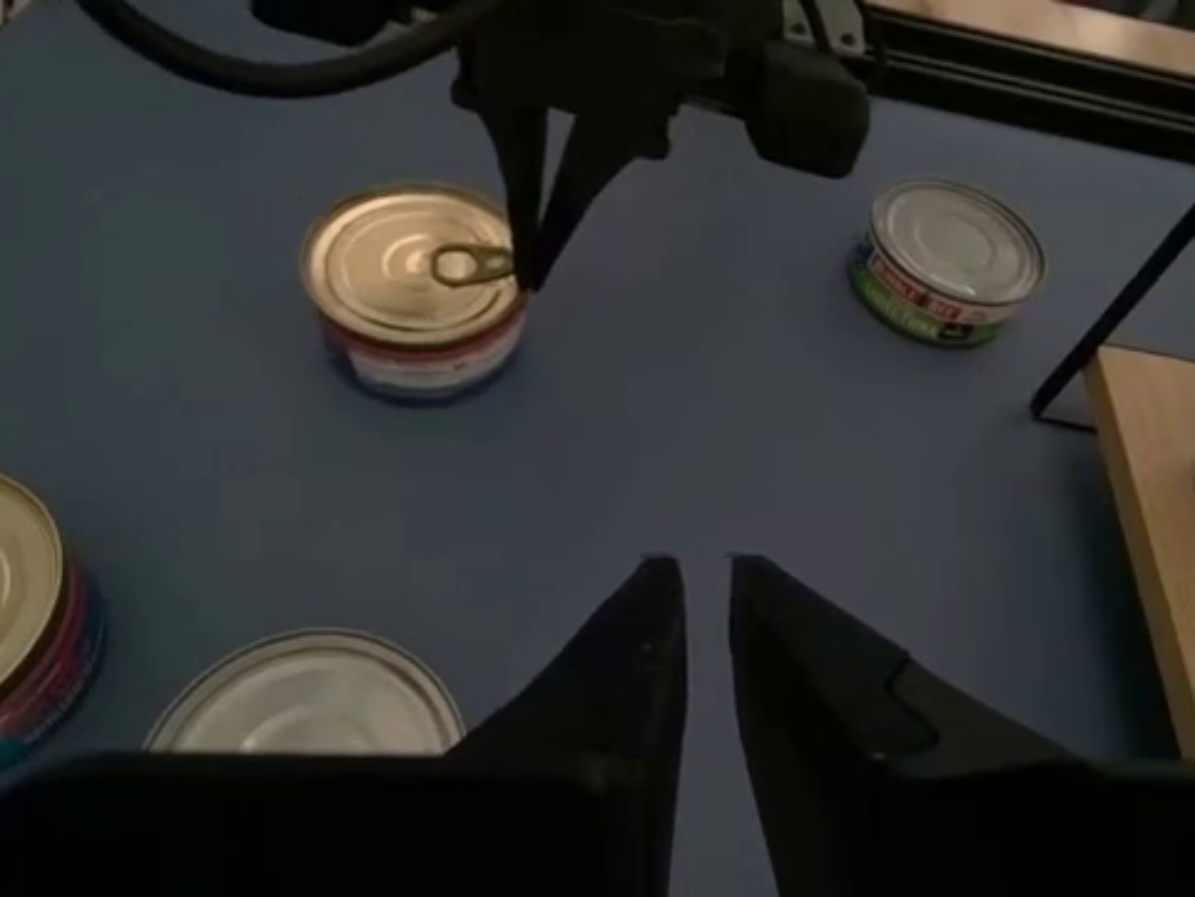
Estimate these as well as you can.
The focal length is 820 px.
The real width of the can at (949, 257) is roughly 3.0 in.
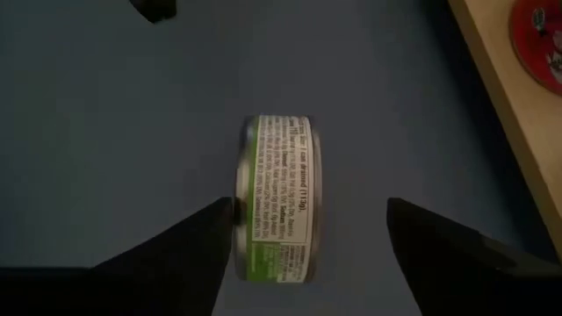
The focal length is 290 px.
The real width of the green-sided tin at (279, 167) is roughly 1.3 in.
